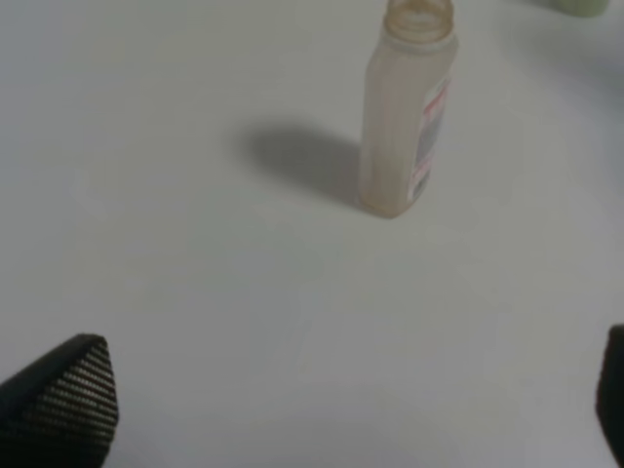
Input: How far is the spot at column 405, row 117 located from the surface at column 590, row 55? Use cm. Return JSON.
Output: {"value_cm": 26.8}
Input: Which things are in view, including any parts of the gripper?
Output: An open bottle, part of a green object, and two dark gripper fingers.
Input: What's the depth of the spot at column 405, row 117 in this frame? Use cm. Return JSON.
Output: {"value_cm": 32.2}
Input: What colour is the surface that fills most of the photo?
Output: The surface is a pale grey.
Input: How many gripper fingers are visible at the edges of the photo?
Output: Two gripper fingers.
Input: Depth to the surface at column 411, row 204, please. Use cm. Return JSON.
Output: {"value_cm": 39.9}
